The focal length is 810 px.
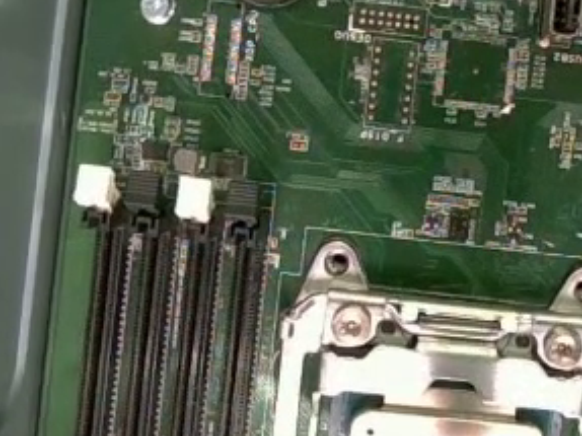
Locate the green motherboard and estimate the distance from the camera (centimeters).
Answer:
(459,106), 17.5 centimeters

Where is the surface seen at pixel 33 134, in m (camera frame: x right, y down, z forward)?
(-0.053, -0.018, 0.178)

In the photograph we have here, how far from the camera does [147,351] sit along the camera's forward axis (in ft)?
0.613

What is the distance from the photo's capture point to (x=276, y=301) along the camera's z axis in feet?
0.604

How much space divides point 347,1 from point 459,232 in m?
0.057

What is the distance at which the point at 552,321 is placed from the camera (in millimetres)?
171

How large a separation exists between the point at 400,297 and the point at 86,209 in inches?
2.70

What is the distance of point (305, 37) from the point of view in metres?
0.178

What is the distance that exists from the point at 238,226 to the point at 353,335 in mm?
34

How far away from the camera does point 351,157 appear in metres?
0.179

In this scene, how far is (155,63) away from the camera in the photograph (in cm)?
18.4

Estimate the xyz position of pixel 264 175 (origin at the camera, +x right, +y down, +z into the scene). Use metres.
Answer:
(-0.005, -0.010, 0.182)

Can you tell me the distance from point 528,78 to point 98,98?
96mm

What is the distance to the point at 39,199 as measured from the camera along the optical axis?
0.183m

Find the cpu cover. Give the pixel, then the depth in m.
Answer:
(437, 341), 0.174 m

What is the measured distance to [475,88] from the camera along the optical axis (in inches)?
6.85
